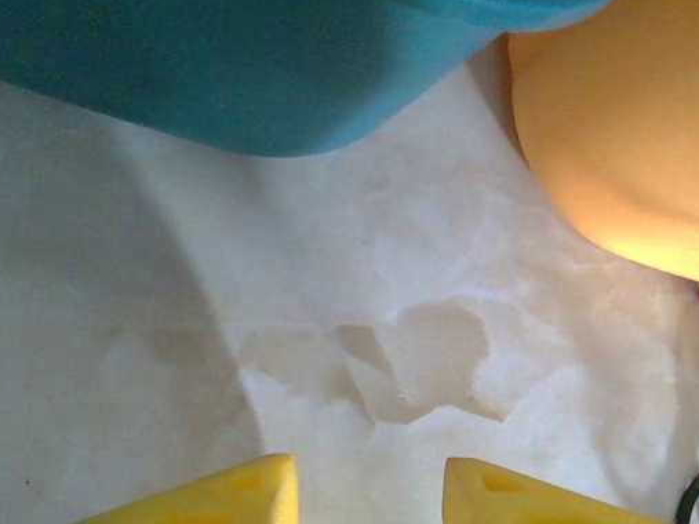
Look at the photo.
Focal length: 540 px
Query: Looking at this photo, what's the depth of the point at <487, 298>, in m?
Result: Estimated at 0.132 meters.
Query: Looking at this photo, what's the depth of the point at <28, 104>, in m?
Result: Estimated at 0.097 meters.
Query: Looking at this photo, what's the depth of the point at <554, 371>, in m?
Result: Estimated at 0.135 meters.
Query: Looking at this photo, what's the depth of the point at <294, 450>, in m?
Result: Estimated at 0.100 meters.
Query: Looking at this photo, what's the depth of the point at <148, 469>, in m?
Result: Estimated at 0.088 meters.
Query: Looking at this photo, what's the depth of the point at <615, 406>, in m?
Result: Estimated at 0.142 meters.
